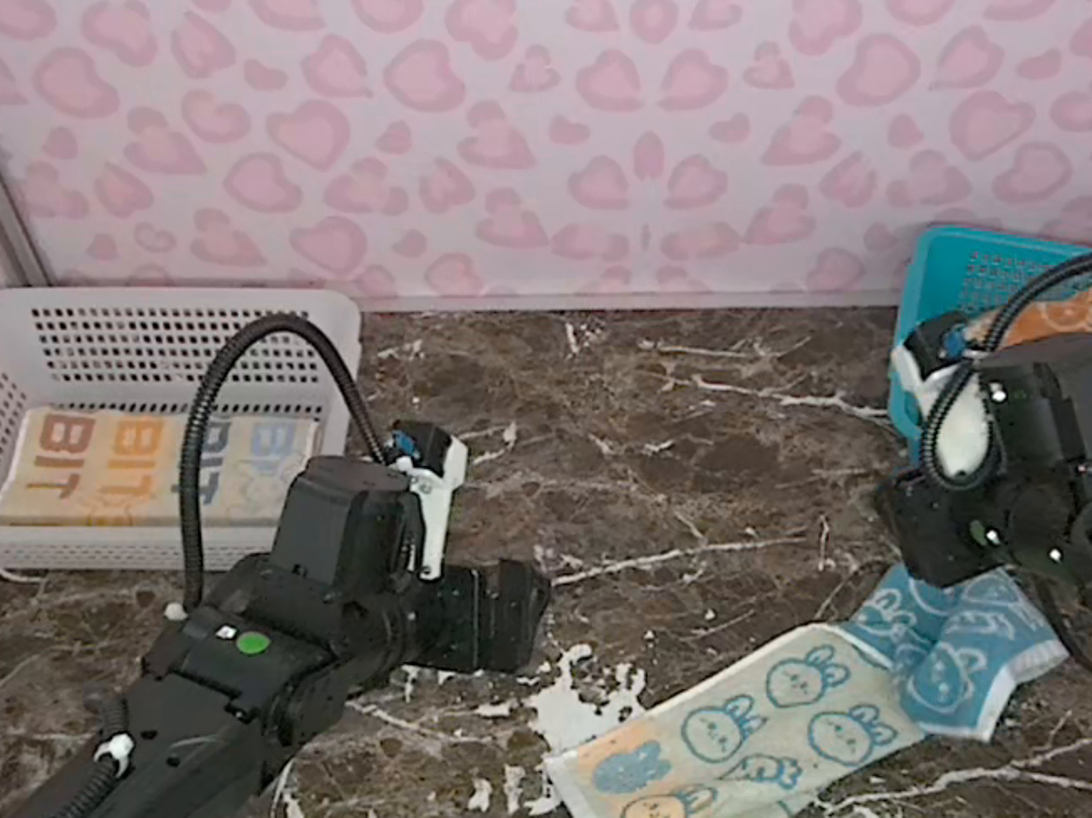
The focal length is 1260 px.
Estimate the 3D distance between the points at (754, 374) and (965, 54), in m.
0.334
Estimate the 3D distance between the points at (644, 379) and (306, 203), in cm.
35.7
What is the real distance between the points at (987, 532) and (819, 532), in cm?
38.7
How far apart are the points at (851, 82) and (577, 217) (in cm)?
27.7
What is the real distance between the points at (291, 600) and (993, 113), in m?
0.780
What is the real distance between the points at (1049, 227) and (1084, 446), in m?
0.686
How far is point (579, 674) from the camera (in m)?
0.977
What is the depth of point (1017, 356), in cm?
61.6
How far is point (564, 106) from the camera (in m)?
1.101
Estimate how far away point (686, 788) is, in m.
0.881
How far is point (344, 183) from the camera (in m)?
1.158
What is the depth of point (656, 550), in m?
1.048
